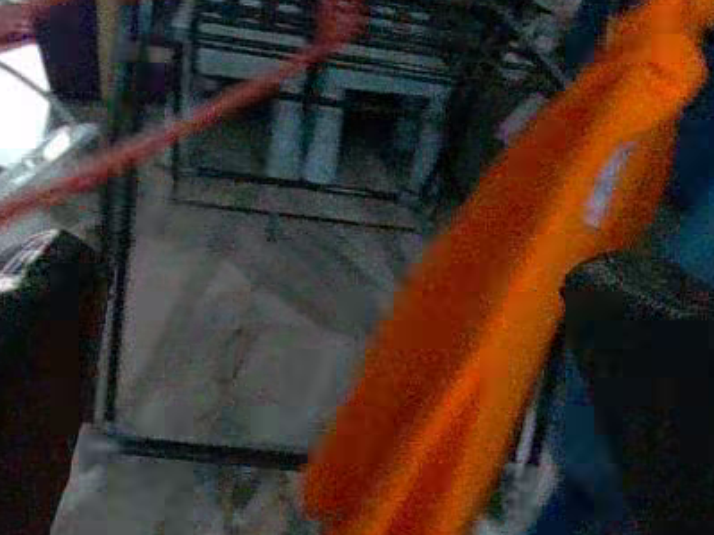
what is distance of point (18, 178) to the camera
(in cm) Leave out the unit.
102.1

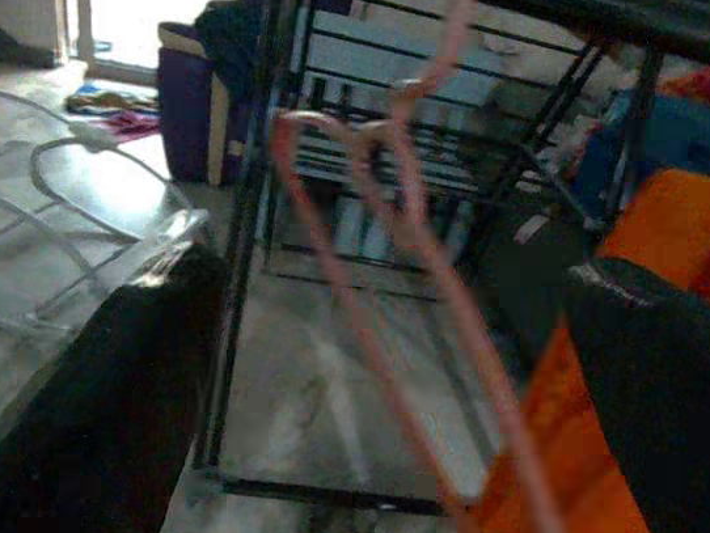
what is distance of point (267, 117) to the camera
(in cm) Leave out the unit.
68.3

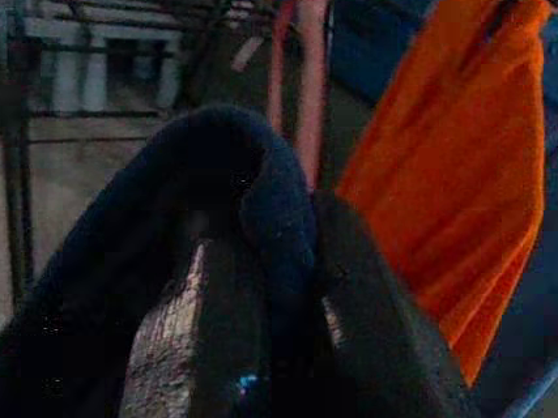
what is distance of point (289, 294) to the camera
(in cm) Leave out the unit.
7.0

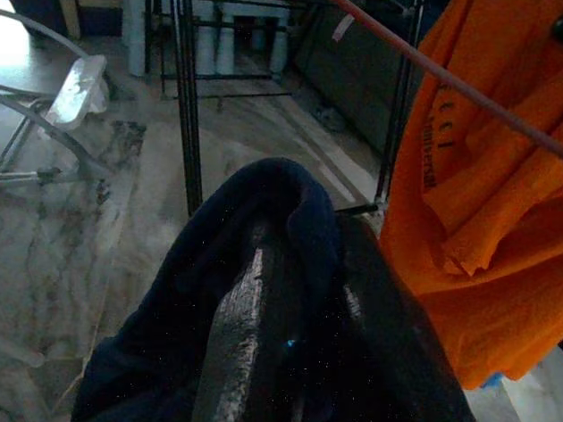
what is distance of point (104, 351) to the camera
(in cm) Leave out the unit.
11.6

